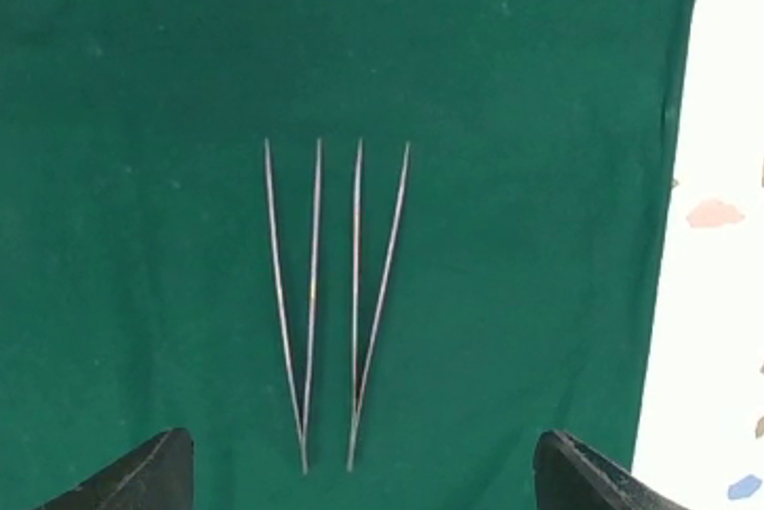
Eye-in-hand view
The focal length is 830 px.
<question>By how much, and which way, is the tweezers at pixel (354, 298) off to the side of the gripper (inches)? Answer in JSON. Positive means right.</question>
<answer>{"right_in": -0.2}</answer>
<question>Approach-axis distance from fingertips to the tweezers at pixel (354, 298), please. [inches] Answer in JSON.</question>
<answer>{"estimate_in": 4.9}</answer>
